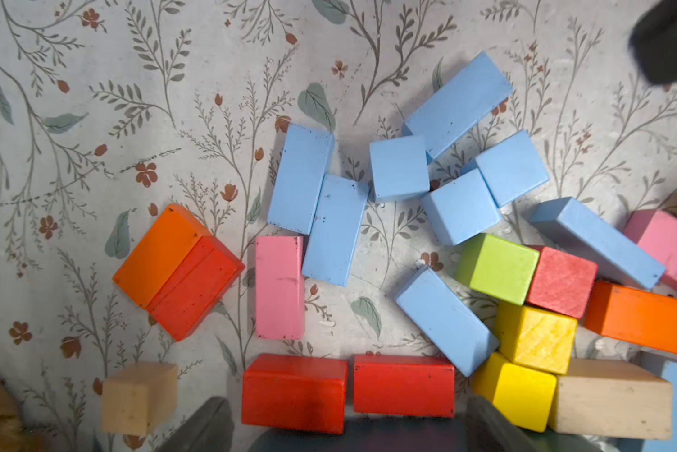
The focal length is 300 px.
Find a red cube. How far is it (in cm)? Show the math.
Position in the image: (563, 279)
Endpoints: (534, 274), (590, 291)
Size in the image = sqrt((590 - 534)^2 + (291 - 274)^2) = 59 px
True size ≈ 3.0 cm
Depth = focal length * true size / size in the image = 300 * 3.0 / 59 = 15.3 cm
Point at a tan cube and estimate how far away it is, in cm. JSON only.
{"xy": [139, 393], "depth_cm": 17.2}
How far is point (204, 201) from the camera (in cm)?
19.5
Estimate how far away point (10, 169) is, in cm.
20.3
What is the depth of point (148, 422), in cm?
17.3
